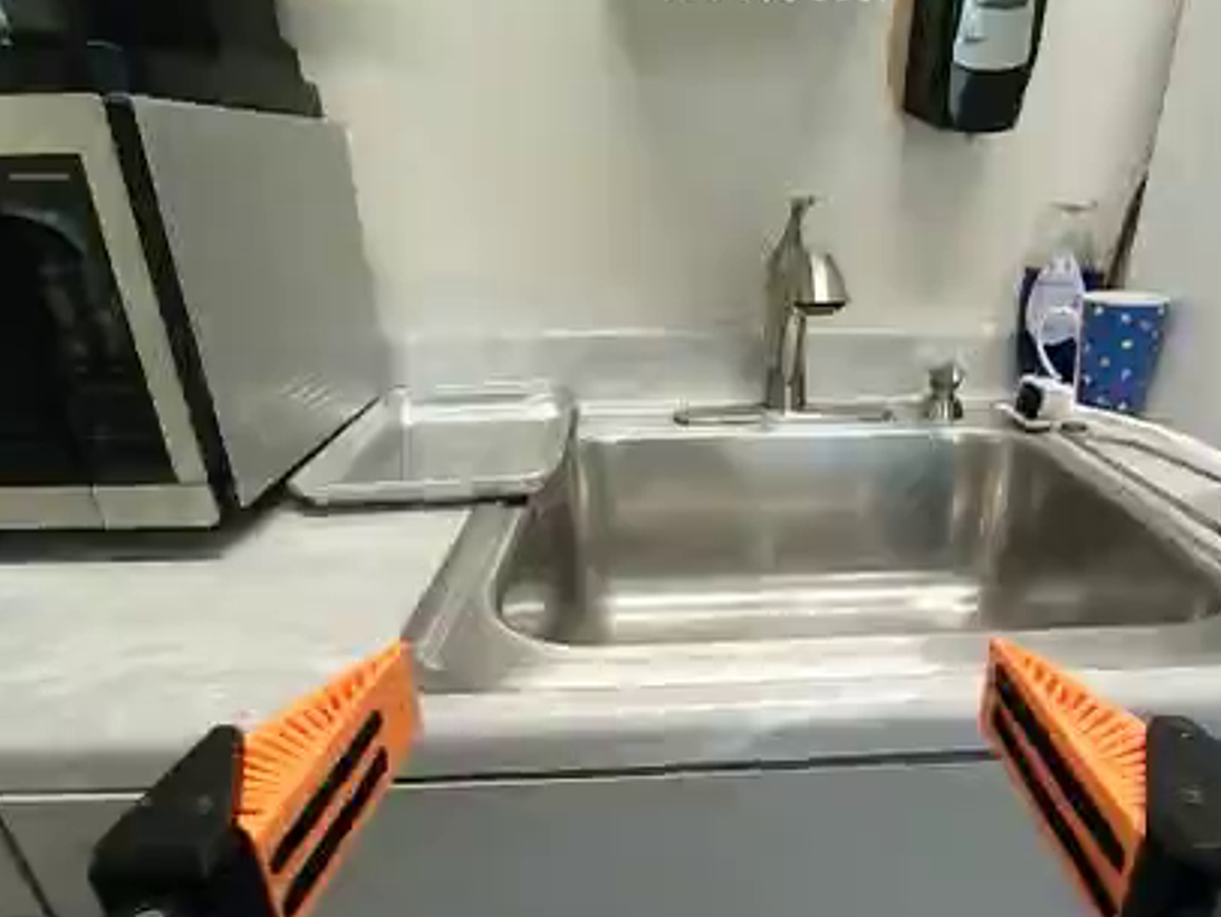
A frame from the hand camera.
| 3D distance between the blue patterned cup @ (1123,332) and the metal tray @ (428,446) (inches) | 29.6 |
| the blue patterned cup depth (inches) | 30.4 |
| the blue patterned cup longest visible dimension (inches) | 5.0 |
